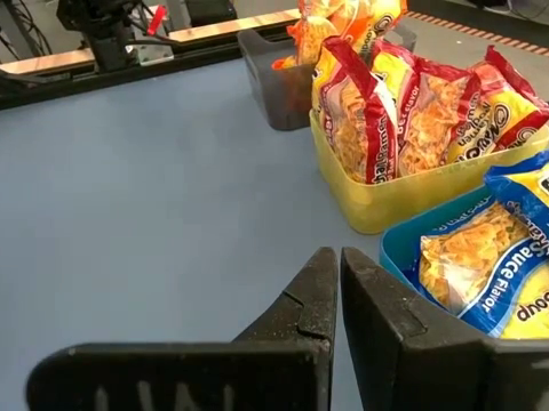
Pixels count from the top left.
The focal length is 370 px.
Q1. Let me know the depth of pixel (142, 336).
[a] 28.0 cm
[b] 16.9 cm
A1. [a]

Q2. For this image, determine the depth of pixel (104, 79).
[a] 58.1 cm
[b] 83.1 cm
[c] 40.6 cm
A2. [a]

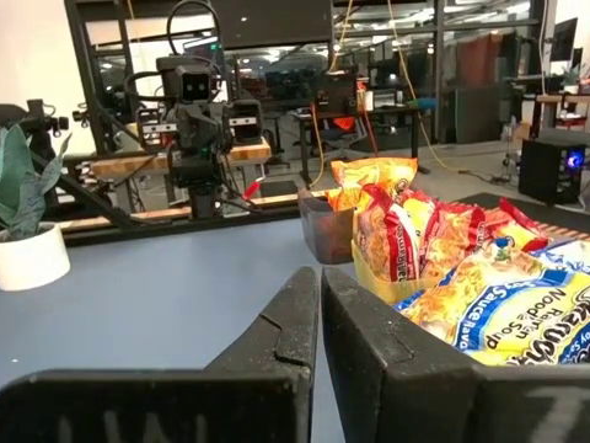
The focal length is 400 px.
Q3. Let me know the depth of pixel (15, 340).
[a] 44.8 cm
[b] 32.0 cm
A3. [a]

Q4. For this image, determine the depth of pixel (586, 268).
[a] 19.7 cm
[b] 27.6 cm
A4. [b]

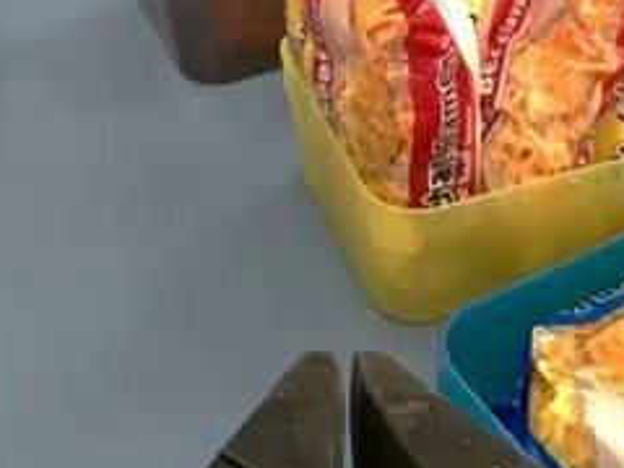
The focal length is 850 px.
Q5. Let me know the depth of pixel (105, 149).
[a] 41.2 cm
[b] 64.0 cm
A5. [a]

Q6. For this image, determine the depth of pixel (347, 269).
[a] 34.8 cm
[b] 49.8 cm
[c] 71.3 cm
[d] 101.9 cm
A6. [a]

